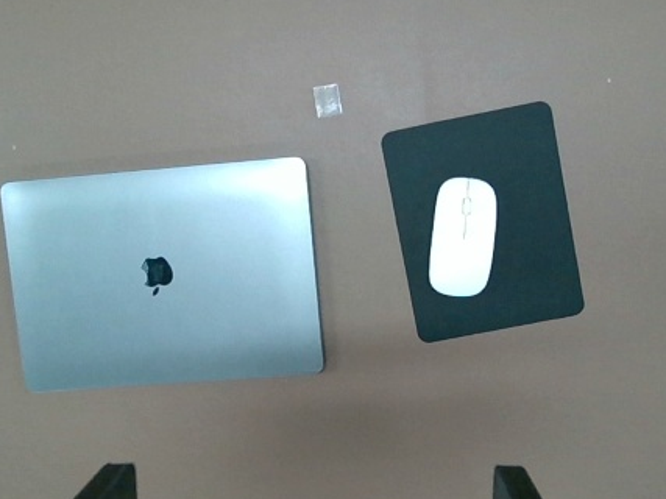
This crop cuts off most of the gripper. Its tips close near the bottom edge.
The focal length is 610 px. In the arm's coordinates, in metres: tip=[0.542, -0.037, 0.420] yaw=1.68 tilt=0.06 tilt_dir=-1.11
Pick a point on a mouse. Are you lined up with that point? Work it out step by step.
Mouse: at (464, 234)
Going straight down, the gripper lands at: (370, 266)
Offset right in the picture ≈ 0.091 m
Offset up in the picture ≈ 0.030 m
Picture right, in the arm's axes = (cos(yaw), sin(yaw)) = (cos(1.68), sin(1.68)) = (-0.109, 0.994)
Picture up, in the arm's axes = (-sin(yaw), cos(yaw)) = (-0.994, -0.109)
Move = offset right × picture right + offset up × picture up = 0.091 × (-0.109, 0.994) + 0.030 × (-0.994, -0.109) = (-0.040, 0.087) m
Target = tip + move = (0.542, -0.037) + (-0.040, 0.087) = (0.502, 0.050) m
Distance to move = √((-0.040)² + 0.087²) = 0.096 m
Lined up (within 0.02 m)? 0.096 ≥ 0.02, so no
